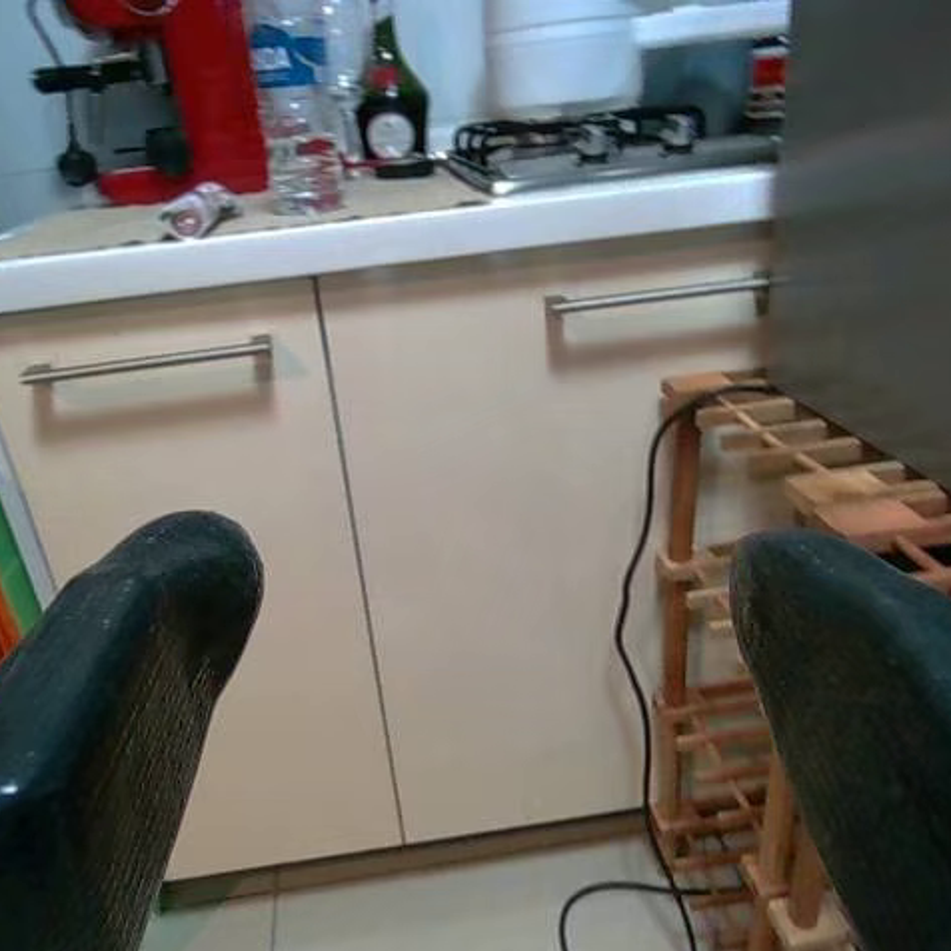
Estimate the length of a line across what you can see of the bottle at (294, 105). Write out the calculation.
Real size ≈ 5.6 cm
Edge pixels: (261, 109), (329, 101)
Apparent size = √((329 - 261)² + (109 - 101)²) = 68 px
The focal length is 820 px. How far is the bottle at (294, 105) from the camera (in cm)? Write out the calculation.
Distance = focal length · real size / apparent size = 820 · 5.6 / 68 = 67.5 cm
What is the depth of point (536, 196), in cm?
65.2
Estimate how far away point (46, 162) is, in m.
1.045
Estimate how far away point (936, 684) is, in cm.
6.5
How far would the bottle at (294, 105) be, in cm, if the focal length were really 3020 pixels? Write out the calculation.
Distance = focal length · real size / apparent size = 3020 · 5.6 / 68 = 248.7 cm
